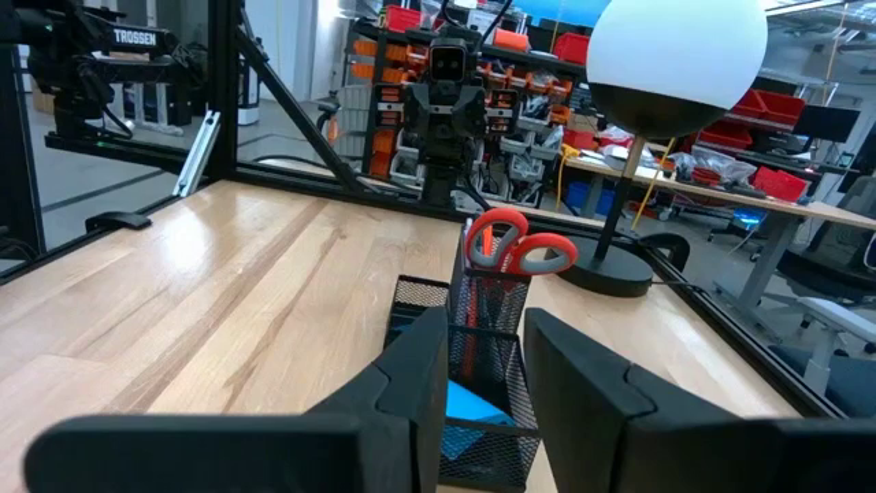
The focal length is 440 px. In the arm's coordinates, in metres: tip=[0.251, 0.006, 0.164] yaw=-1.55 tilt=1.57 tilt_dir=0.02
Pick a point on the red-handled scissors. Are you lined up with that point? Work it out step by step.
Red-handled scissors: pixel (507, 260)
Going straight down, the gripper lands: below the picture
Error right in the picture: about 0.049 m
Error up in the picture: about 0.206 m
Picture right, in the arm's axes = (cos(yaw), sin(yaw)) = (cos(-1.55), sin(-1.55)) = (0.021, -1.000)
Picture up, in the arm's axes = (-sin(yaw), cos(yaw)) = (1.000, 0.021)
Move = error right * picture right + error up * picture up = 0.049 * (0.021, -1.000) + 0.206 * (1.000, 0.021) = (0.207, -0.045) m
Target = tip + move = (0.251, 0.006) + (0.207, -0.045) = (0.458, -0.039) m
Length of the move = sqrt(0.207^2 + (-0.045)^2) = 0.212 m
Lined up (within 0.02 m)? 0.212 >= 0.02, so no
